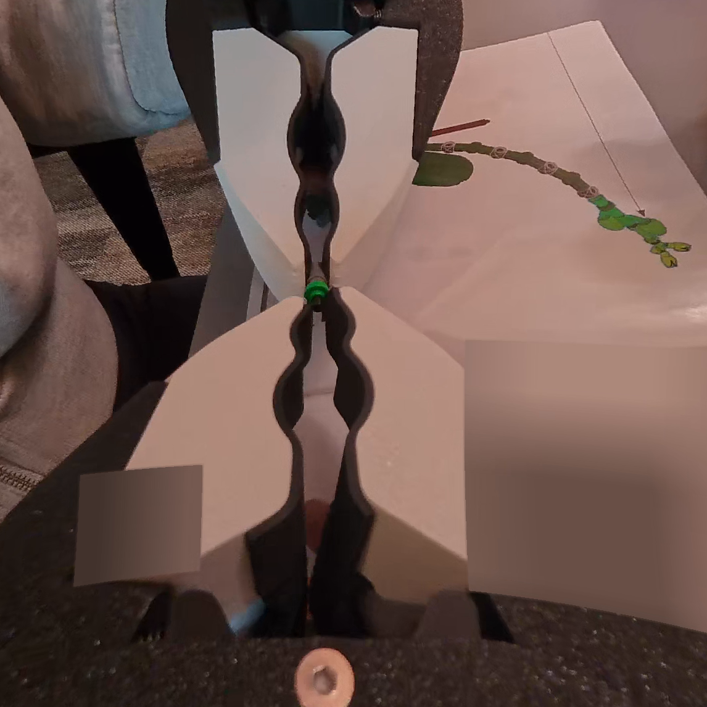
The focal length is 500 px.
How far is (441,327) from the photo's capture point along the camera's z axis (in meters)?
0.18

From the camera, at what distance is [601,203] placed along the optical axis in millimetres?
200

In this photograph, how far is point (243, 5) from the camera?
0.482ft

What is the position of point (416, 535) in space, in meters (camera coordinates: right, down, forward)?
(0.008, 0.024, 0.068)

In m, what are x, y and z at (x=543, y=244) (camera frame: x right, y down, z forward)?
(0.073, -0.043, 0.194)

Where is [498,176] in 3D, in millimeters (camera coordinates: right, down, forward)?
(63, -78, 217)

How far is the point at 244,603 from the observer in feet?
0.24

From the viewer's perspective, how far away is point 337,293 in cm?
12.1

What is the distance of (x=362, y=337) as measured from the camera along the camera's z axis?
0.11m

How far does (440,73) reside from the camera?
0.15 m

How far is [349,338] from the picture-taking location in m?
0.11

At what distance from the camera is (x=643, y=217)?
0.19 meters
